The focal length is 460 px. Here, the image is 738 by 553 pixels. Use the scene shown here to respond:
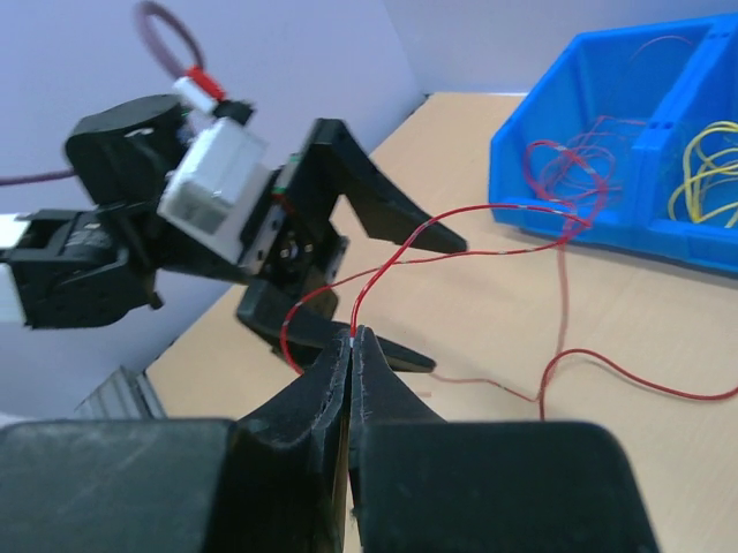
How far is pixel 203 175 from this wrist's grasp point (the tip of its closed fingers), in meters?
0.102

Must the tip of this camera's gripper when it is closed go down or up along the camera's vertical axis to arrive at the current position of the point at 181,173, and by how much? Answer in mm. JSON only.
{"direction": "up", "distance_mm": 65}

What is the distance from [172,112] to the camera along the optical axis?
255 millimetres

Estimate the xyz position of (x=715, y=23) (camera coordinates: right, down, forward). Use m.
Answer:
(0.331, -0.247, 0.434)

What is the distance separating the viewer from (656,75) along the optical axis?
50.4cm

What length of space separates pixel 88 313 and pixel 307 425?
11.27 inches

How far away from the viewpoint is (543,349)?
0.421 metres

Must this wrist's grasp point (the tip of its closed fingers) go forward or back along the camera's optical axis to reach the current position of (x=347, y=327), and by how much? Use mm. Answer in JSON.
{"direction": "forward", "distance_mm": 111}

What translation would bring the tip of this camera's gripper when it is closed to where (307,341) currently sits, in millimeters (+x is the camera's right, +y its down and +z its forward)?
(-29, 14, 98)

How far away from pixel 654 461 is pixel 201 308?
0.674 m

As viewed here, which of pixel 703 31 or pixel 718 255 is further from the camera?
pixel 703 31

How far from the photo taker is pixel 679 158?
39.7 centimetres

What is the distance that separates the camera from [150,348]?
0.747 metres

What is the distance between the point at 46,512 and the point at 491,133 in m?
0.727

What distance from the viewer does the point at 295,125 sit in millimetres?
763

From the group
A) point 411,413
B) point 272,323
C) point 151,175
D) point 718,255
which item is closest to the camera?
point 411,413

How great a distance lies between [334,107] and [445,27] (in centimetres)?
22.2

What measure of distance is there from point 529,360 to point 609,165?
26.9 cm

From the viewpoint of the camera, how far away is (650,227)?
387mm

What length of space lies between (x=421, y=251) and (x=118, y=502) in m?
0.560

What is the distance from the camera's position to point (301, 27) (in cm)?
71.3

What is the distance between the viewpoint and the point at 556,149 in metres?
0.547

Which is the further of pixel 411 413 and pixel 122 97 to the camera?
pixel 122 97

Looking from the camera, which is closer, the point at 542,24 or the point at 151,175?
the point at 151,175

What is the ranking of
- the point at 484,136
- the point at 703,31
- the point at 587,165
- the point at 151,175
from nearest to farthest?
the point at 151,175, the point at 703,31, the point at 587,165, the point at 484,136

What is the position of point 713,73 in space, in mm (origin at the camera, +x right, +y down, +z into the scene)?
(308, -186, 405)

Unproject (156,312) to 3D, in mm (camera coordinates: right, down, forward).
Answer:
(-348, 54, 733)
